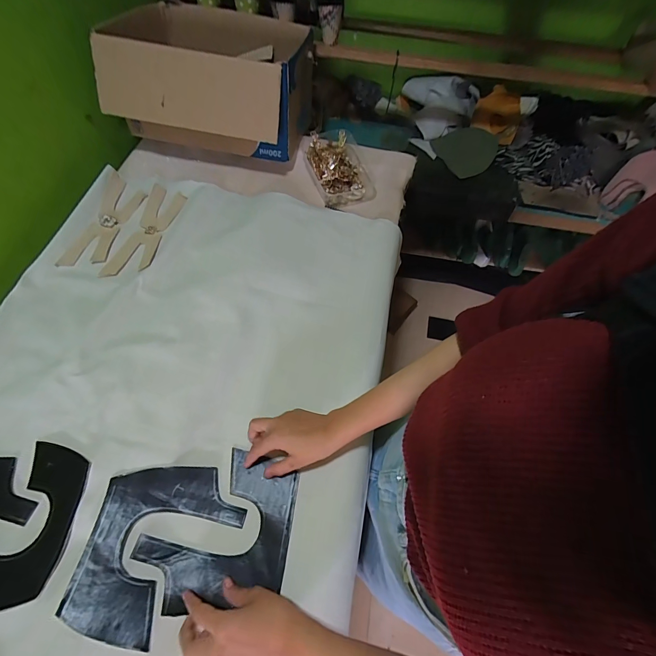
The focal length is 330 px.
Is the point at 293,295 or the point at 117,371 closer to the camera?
the point at 117,371

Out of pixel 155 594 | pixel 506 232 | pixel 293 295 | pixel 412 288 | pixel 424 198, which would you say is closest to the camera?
pixel 155 594

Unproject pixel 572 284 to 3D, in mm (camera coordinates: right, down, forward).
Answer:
(176, -31, 240)

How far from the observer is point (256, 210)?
0.654 meters

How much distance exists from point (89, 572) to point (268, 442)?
0.240m

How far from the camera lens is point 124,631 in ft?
1.186

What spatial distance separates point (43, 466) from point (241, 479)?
260 mm

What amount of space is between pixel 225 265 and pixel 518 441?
539 mm

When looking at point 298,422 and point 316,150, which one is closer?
point 298,422

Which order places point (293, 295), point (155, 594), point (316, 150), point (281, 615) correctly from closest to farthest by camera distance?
point (281, 615) → point (155, 594) → point (293, 295) → point (316, 150)

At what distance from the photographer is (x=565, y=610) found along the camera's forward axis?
0.144 m

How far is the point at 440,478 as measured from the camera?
0.221 meters

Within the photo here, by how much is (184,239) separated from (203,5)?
0.555 meters

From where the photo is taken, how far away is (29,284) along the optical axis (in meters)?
0.557

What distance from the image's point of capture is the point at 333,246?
637mm

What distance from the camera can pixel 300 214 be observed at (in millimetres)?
672

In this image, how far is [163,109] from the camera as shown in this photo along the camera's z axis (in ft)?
2.035

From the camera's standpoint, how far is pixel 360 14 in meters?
0.867

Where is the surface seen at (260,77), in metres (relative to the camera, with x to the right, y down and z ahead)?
(-0.116, -0.430, 0.574)

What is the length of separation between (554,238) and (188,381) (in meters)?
1.240

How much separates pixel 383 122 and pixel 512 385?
1.071 m

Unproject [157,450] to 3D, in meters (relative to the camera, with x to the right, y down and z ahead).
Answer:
(-0.233, 0.167, 0.456)

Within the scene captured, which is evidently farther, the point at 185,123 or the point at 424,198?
the point at 424,198
